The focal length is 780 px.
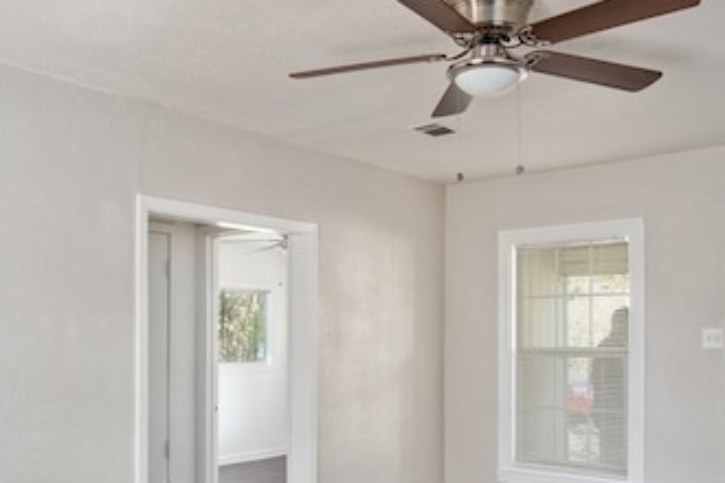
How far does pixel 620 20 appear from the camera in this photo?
232 cm

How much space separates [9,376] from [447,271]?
11.4 ft

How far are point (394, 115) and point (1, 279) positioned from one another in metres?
2.06

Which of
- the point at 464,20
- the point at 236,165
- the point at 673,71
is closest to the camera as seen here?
the point at 464,20

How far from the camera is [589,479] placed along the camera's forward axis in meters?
5.05

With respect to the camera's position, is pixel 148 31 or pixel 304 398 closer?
pixel 148 31

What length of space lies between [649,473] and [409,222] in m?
2.25

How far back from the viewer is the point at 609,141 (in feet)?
15.3

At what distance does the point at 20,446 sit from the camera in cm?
307

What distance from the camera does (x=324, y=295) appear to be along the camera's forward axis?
4.77m

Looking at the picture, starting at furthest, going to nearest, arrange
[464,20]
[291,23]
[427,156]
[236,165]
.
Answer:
[427,156]
[236,165]
[291,23]
[464,20]

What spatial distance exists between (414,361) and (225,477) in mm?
2979

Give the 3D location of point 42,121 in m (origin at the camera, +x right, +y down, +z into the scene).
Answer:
(-1.37, -0.51, 3.31)

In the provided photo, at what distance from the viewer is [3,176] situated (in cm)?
315

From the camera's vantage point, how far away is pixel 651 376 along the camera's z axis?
194 inches

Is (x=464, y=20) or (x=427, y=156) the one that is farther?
(x=427, y=156)

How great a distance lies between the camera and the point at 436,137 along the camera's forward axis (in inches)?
176

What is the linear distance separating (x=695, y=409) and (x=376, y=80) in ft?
9.41

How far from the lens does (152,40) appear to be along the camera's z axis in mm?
3006

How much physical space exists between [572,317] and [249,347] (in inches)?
177

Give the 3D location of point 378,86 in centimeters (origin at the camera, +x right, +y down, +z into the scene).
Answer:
(6, -68, 359)

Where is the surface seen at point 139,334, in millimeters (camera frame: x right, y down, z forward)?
(-1055, 442, 3578)

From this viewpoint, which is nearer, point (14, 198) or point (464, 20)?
point (464, 20)
